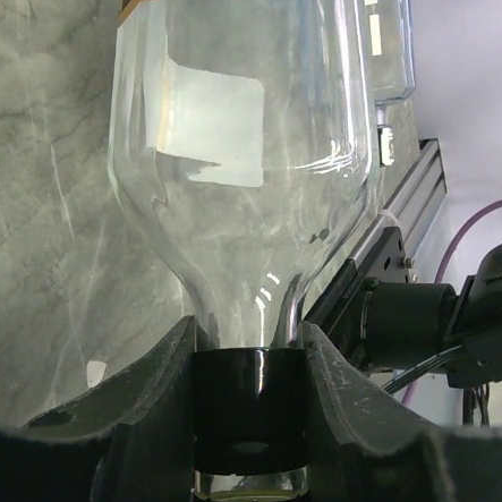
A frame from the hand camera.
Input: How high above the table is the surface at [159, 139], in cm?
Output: approximately 6.0 cm
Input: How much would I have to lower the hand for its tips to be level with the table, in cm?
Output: approximately 6.5 cm
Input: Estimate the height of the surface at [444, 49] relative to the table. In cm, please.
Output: approximately 2.2 cm
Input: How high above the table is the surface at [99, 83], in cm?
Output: approximately 0.0 cm
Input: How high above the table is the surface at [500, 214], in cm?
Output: approximately 5.9 cm
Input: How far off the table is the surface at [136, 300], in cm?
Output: approximately 0.0 cm
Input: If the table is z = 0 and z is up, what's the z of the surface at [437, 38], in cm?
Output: approximately 1.6 cm
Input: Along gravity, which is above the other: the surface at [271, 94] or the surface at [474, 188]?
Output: the surface at [271, 94]
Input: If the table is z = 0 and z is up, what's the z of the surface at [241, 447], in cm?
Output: approximately 8.3 cm
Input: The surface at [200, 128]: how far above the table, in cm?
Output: approximately 6.9 cm
